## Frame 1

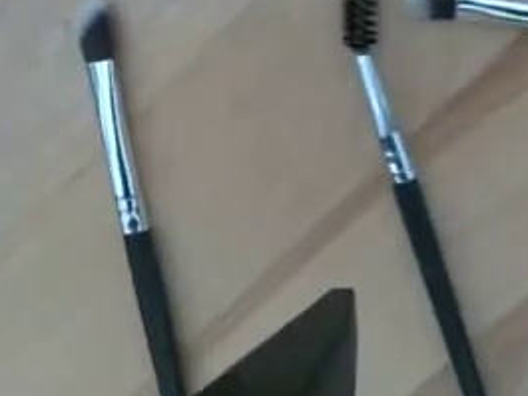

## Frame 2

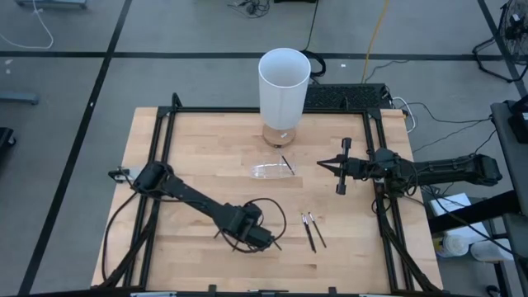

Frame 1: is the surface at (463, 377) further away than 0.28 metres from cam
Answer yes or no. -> no
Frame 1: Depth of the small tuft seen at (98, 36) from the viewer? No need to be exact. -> 0.16 metres
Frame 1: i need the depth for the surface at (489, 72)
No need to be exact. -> 0.14 metres
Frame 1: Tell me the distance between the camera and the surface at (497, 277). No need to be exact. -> 0.15 metres
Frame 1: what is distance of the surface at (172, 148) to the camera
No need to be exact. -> 0.16 metres
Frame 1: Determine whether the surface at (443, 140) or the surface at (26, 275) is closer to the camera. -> the surface at (443, 140)
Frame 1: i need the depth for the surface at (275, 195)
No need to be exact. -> 0.16 metres
